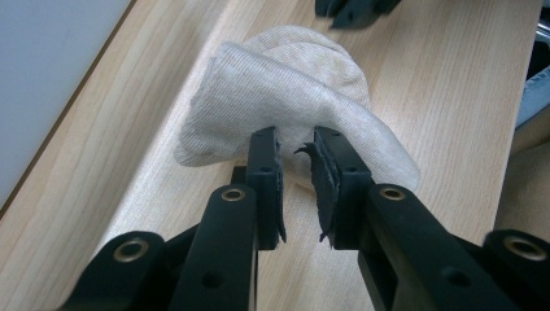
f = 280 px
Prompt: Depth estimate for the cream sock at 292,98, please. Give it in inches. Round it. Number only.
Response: 3

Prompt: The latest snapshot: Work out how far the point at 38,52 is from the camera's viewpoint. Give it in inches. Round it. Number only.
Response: 4

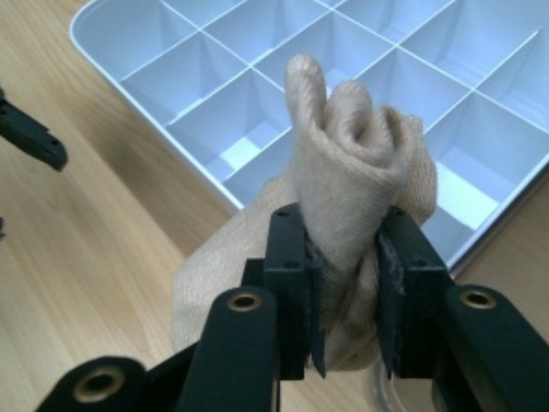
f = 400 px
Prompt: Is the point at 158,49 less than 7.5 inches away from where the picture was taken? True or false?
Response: False.

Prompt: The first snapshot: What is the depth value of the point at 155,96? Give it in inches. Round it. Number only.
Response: 6

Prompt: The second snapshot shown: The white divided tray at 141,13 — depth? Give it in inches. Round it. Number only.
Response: 13

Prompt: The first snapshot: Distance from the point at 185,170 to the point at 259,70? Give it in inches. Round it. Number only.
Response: 3

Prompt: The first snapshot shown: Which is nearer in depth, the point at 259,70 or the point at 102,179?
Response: point at 259,70

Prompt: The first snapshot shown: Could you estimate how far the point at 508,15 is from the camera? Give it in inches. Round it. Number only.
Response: 7

